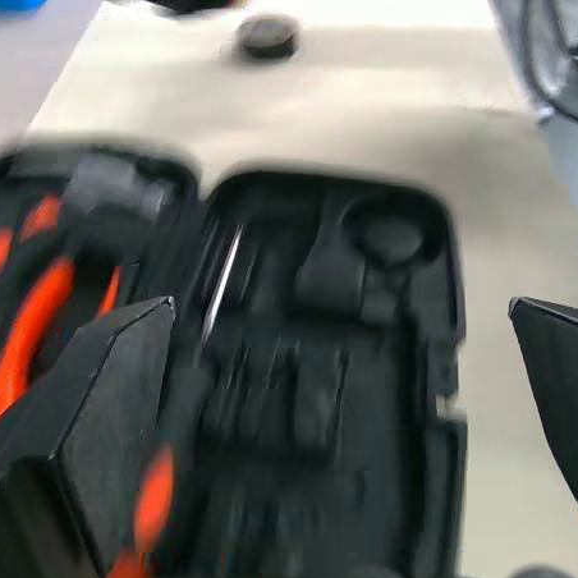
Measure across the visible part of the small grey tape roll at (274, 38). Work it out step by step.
Actual size ~ 5.2 cm
Edges: (237, 38), (297, 38)
Apparent size = 297 - 237 = 60 px
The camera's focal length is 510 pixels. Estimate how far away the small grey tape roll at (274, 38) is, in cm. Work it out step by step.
Distance = focal length * actual size / apparent size = 510 * 5.2 / 60 = 44.2 cm
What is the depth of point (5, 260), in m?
0.25
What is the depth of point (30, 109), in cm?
38.7
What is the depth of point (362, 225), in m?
0.28
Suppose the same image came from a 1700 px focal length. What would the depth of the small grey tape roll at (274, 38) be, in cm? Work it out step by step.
Distance = focal length * actual size / apparent size = 1700 * 5.2 / 60 = 147.3 cm
